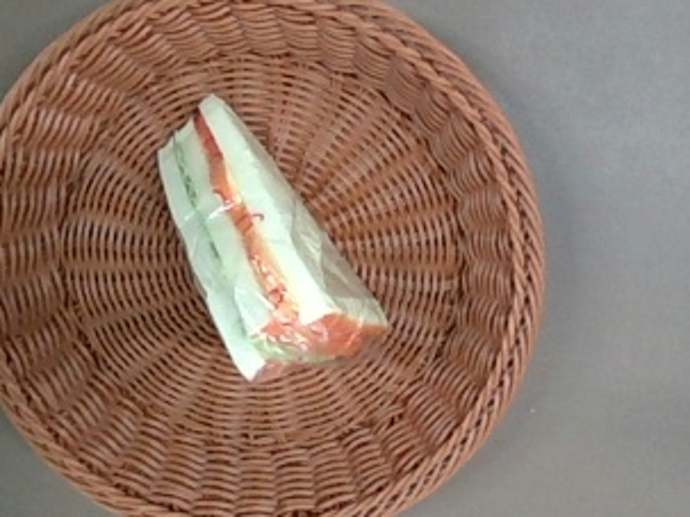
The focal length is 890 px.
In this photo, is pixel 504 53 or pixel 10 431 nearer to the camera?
pixel 504 53

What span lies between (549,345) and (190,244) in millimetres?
214

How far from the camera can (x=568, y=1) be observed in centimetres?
46.9

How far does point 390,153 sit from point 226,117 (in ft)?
0.297

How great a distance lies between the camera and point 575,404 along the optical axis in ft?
1.662

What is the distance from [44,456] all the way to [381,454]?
0.583ft

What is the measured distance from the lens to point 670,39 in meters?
0.471

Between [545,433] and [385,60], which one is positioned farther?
[545,433]

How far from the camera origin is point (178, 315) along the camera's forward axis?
496mm

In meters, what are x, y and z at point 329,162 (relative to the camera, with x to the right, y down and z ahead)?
(-0.008, -0.051, 0.474)

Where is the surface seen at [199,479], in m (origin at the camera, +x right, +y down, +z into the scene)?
(-0.080, 0.121, 0.491)

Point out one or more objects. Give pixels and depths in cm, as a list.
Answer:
- basket (74, 347): 49.7 cm

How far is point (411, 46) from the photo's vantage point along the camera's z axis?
430 millimetres

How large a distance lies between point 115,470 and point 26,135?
18.2cm

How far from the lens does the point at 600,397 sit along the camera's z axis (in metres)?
0.505

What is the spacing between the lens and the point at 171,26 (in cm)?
44.1

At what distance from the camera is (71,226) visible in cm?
48.8

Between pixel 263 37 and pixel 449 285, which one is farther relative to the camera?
pixel 449 285
